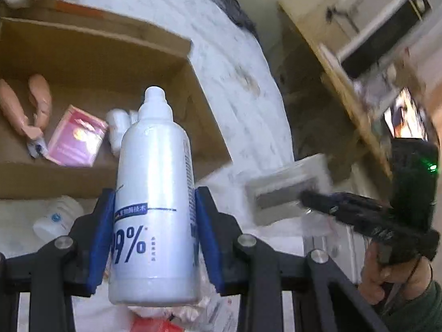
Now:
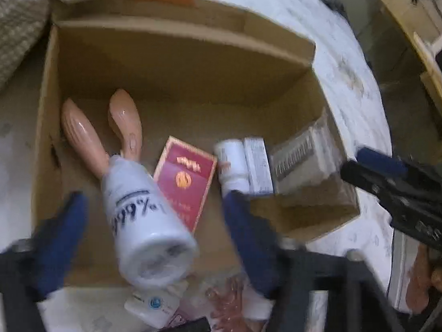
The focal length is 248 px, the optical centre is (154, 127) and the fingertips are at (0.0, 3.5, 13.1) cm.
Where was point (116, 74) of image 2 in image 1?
[39, 62]
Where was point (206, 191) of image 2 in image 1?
[98, 144]
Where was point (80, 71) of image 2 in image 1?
[13, 58]
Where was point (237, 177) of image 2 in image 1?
[122, 136]
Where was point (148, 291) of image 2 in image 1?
[49, 209]
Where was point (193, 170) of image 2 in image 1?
[88, 128]
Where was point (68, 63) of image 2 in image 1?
[5, 50]
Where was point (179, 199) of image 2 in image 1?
[75, 147]
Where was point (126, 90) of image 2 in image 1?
[42, 75]
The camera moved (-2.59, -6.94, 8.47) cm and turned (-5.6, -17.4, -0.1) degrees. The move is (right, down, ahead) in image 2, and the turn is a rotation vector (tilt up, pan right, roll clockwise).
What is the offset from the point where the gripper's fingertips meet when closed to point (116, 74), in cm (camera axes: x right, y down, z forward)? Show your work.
Match in image 1: (39, 62)
Lens distortion: too large to triangulate
Estimated depth ≈ 23.7 cm
Right of the camera = (x − centre x) × depth / focal length = (116 − 154) × 23.7 / 248 = -3.6 cm
Down from the camera = (y − centre y) × depth / focal length = (74 − 127) × 23.7 / 248 = -5.1 cm
From the fingertips = (right, down, depth) − fingertips = (-3.6, -5.1, 23.7) − (0.0, 3.5, 13.1) = (-3.6, -8.6, 10.6) cm
Between the fingers? no
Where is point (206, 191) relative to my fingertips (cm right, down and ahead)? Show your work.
Match in image 1: (98, 144)
Lens distortion: small
With the camera's turn undone = (98, 144) rotated by (5.6, 17.4, 0.1) degrees = (174, 119)
Disparity in y = 119 − 191 = -72 px
Pixels from centre = 119 − 127 = -8 px
Depth = (focal length × move down − pixels from centre × move ahead) / disparity = (248 × (-6.94) − (-8) × 8.47) / (-72) = (-1721.12 − (-67.76)) / (-72) = -1653.36 / (-72) = 23.0 cm
Right of the camera ≈ 5.0 cm
Down from the camera ≈ 6.2 cm
From the fingertips = (right, down, depth) − fingertips = (5.0, 6.2, 23.0) − (0.0, 3.5, 13.1) = (5.0, 2.7, 9.9) cm
Between the fingers? no
